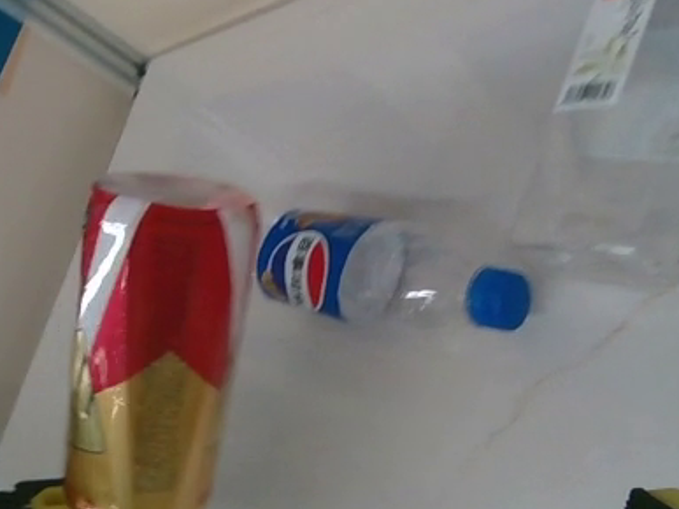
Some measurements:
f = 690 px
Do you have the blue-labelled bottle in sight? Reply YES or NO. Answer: YES.
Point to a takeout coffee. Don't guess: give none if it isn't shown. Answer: none
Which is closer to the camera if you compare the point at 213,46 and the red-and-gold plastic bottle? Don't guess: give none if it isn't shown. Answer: red-and-gold plastic bottle
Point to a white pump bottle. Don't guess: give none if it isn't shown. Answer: none
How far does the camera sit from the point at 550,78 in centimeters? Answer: 42.0
